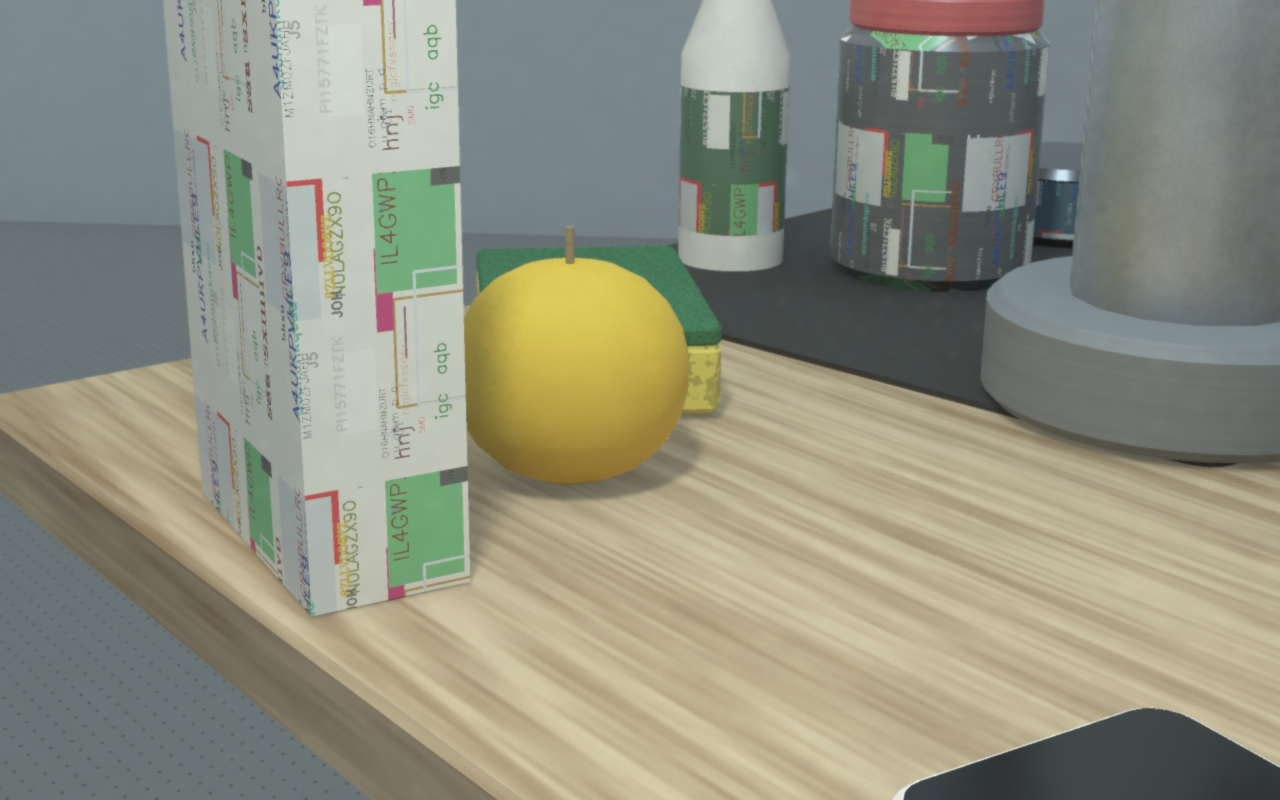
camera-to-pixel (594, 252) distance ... 60.5 cm.
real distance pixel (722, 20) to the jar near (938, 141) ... 10.2 cm.
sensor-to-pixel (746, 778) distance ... 32.1 cm.
